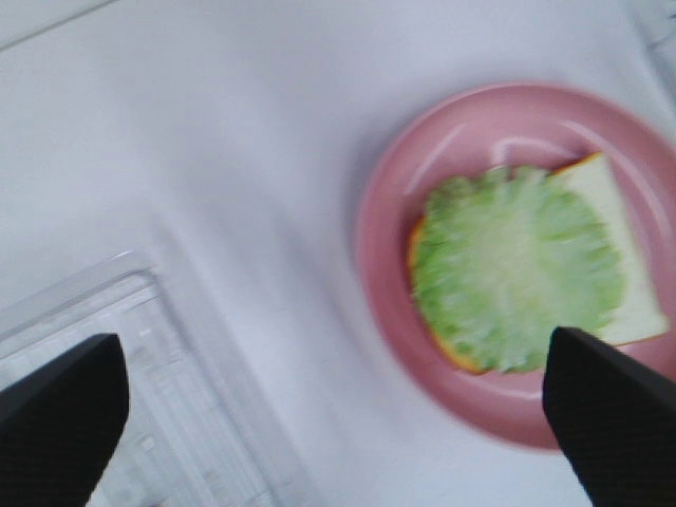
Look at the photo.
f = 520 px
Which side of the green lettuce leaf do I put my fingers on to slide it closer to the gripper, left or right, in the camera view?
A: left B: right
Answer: B
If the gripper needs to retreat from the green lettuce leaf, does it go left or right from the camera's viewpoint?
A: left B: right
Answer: A
